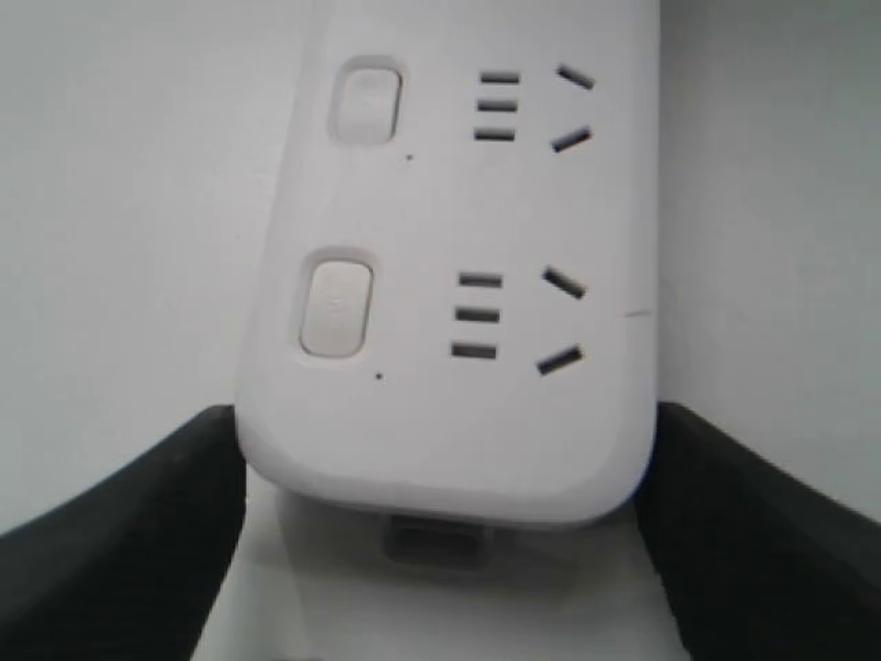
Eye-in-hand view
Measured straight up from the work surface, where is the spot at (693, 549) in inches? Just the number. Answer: 1
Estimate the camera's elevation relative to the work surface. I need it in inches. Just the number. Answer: 5
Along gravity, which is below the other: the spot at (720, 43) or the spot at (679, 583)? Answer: spot at (720, 43)
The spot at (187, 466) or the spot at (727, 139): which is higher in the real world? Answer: spot at (187, 466)
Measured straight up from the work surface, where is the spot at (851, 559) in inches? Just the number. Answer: 2
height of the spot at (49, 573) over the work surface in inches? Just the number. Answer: 3
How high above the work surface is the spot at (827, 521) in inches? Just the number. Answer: 2
